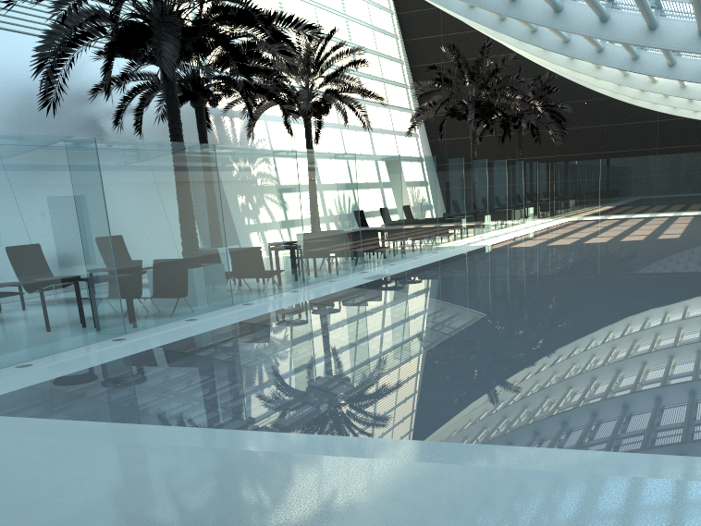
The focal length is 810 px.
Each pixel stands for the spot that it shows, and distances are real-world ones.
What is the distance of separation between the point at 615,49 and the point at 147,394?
61.5ft

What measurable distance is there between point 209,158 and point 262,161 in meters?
1.68

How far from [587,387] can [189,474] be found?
3626 mm

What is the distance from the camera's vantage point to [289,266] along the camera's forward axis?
16223mm

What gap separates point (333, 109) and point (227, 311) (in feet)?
73.6

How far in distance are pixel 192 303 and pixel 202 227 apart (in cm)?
127

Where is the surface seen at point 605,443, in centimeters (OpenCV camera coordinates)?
(176, 122, 538)

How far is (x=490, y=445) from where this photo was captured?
5.52 metres

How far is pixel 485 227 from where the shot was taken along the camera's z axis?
29.3m

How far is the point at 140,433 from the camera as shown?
6.48 metres

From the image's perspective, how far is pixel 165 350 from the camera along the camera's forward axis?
10426 mm

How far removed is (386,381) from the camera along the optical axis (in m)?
7.79

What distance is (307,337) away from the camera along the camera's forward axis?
420 inches

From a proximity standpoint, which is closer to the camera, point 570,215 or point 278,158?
point 278,158

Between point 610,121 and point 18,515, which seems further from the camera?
point 610,121

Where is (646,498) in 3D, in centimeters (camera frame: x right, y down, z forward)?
(163, 127, 422)

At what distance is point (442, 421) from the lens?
624 cm

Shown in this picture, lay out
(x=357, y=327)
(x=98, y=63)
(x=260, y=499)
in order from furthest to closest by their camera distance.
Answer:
(x=98, y=63) → (x=357, y=327) → (x=260, y=499)

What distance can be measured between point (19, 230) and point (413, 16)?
37.1 m

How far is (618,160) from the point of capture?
1562 inches

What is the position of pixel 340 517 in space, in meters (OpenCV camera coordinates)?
(-0.06, 1.38, 4.29)

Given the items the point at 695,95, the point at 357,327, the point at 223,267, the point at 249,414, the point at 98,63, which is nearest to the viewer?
the point at 249,414

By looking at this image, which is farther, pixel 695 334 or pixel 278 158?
pixel 278 158
